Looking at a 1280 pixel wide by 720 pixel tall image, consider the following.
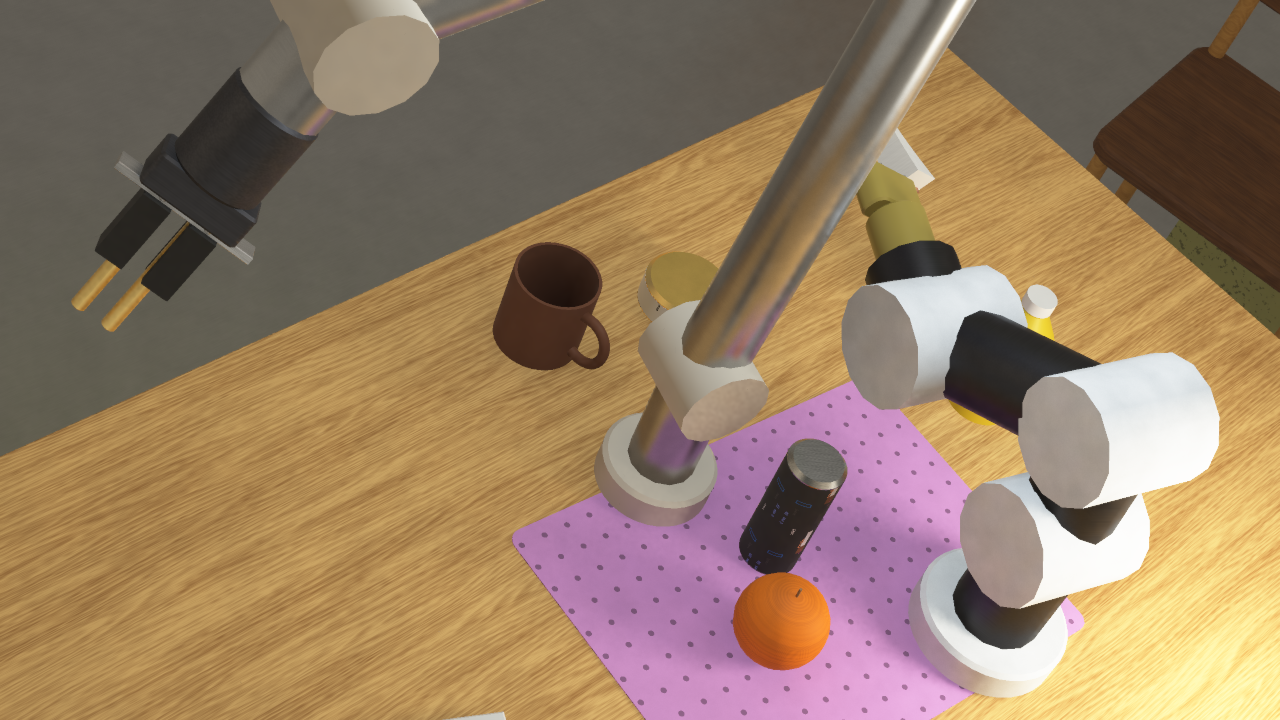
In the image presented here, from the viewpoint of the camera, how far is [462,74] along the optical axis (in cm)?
352.1

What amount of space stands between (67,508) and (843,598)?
65.6 centimetres

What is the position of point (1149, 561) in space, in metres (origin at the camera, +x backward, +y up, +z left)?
(-1.915, -0.188, -0.476)

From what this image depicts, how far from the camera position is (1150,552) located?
192.3 centimetres

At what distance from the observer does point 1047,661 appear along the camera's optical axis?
5.748ft

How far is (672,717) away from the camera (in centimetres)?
164.8

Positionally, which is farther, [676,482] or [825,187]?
[676,482]

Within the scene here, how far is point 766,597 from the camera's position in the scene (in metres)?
1.667

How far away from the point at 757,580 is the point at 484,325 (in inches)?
14.41

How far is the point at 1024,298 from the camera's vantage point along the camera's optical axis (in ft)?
6.184

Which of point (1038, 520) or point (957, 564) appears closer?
point (1038, 520)

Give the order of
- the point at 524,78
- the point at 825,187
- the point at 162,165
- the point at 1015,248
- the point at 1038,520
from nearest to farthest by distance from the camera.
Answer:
the point at 162,165, the point at 825,187, the point at 1038,520, the point at 1015,248, the point at 524,78

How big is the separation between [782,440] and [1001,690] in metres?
0.305

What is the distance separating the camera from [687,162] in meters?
2.095

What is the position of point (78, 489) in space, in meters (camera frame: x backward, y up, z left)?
(-1.629, -0.103, 0.447)

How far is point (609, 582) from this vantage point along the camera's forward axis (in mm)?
1718

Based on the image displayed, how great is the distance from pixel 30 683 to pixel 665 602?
20.37 inches

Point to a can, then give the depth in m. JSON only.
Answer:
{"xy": [793, 506], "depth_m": 1.697}
